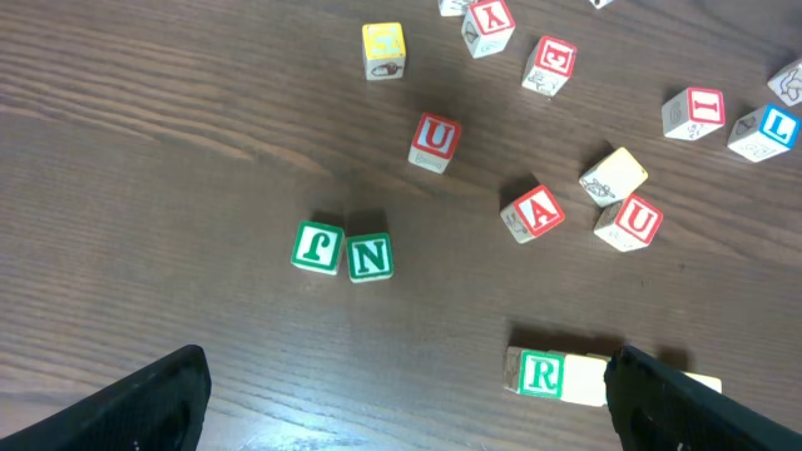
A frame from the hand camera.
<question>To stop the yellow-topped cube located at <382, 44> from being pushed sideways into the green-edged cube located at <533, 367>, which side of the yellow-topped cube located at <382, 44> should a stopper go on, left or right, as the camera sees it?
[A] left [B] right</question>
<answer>B</answer>
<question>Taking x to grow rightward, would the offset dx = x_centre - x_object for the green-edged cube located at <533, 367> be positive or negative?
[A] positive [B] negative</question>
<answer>B</answer>
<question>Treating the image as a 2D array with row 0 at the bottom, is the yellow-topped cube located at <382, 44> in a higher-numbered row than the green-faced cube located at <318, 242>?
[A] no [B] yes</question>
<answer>B</answer>
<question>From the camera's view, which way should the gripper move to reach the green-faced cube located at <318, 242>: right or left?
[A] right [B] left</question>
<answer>B</answer>
